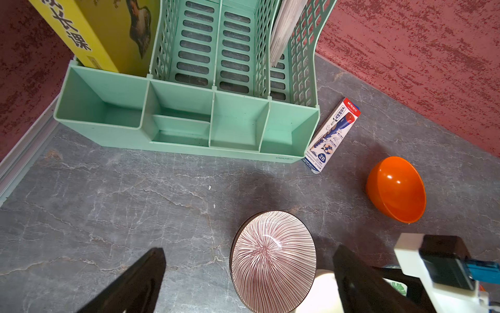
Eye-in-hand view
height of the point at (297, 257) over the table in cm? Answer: 5cm
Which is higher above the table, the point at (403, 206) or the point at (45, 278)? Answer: the point at (403, 206)
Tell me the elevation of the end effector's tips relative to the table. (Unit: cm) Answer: 20cm
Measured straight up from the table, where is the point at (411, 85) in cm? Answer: 3cm
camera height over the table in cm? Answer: 30cm
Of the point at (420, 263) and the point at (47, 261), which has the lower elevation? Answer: the point at (47, 261)
